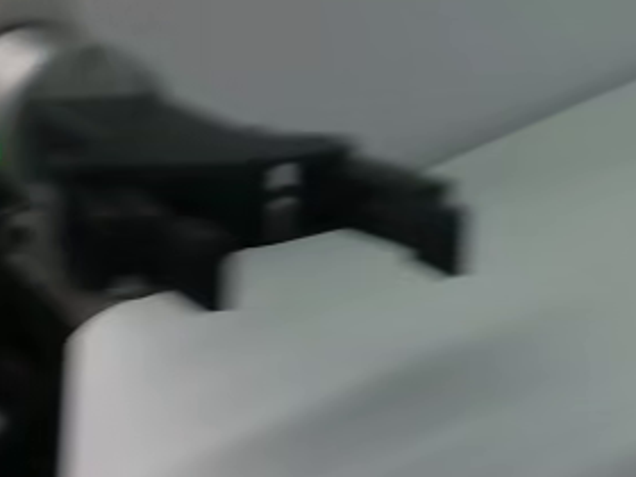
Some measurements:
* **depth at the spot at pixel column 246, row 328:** 73.6 cm.
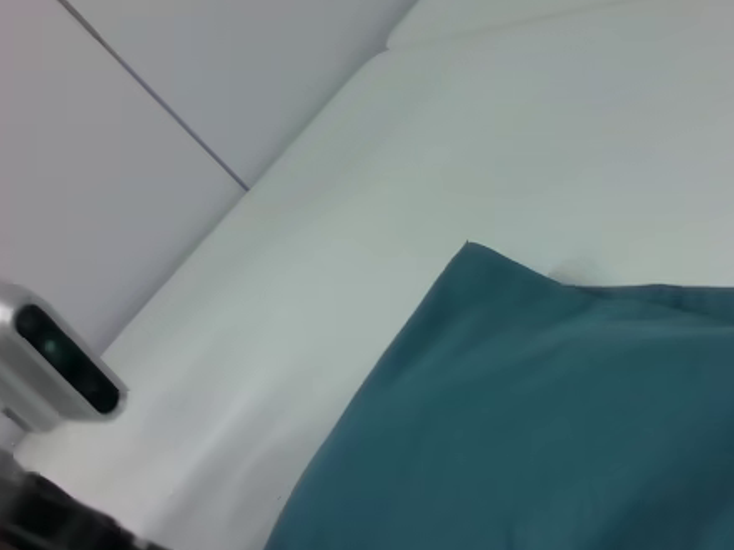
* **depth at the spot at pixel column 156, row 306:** 89.4 cm.
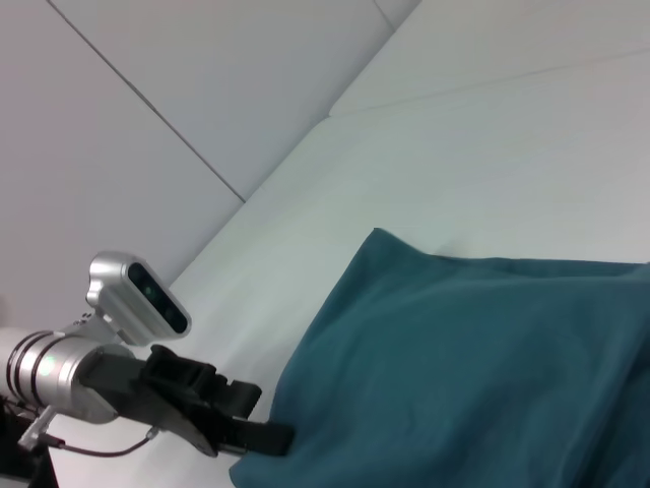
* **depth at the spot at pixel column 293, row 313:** 58.2 cm.
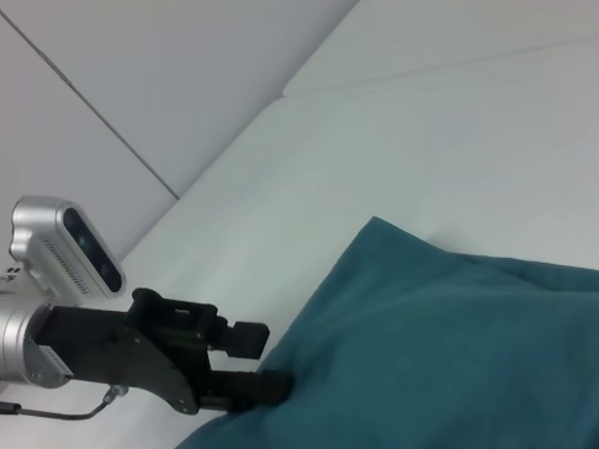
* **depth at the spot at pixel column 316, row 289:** 54.7 cm.
